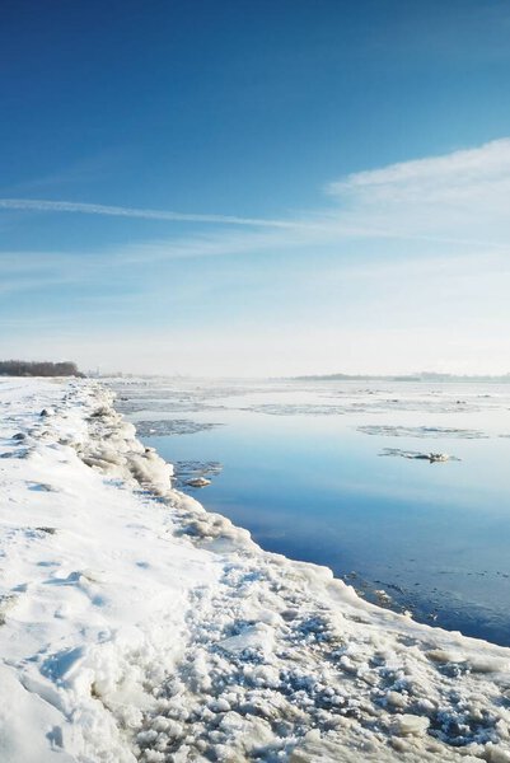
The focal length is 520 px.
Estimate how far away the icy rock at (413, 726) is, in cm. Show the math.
Edges: (392, 724), (429, 725)
True size ~ 29.0 cm
Size in the image = sqrt((429 - 392)**2 + (725 - 724)**2) = 37 px
Depth = focal length * true size / size in the image = 520 * 29.0 / 37 = 407.6 cm
